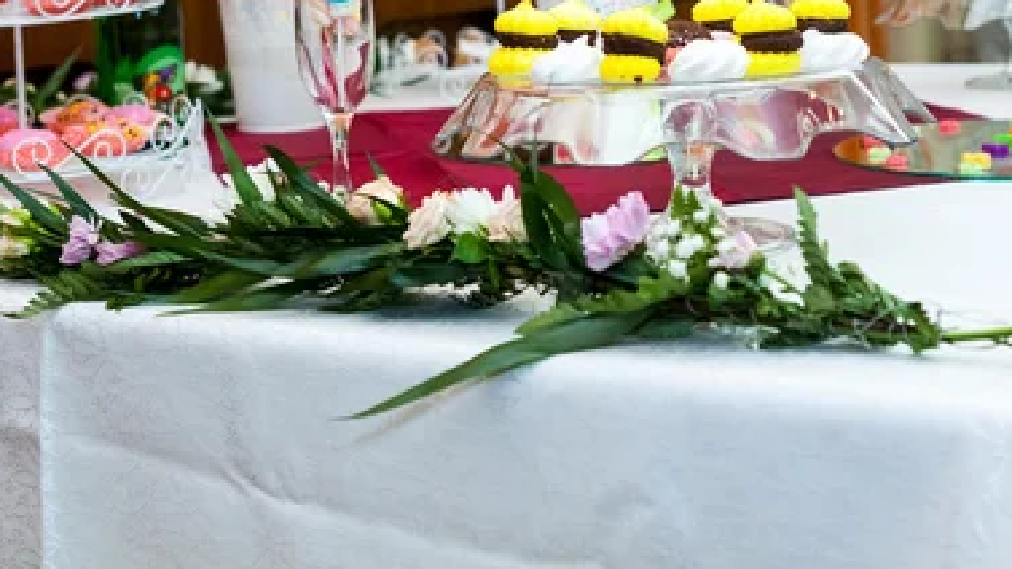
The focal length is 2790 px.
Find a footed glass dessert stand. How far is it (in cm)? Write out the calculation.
Pixel: (683, 124)
Opposite edges: (441, 130), (930, 114)
Apparent span = sqrt((930 - 441)^2 + (130 - 114)^2) = 489 px
Real span ≈ 32.1 cm
Distance from the camera = focal length * real span / apparent span = 2790 * 32.1 / 489 = 183.1 cm
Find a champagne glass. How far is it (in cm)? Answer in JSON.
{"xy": [336, 63], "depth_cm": 209.9}
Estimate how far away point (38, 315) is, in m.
1.85
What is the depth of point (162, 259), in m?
1.84
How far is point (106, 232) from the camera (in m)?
1.88
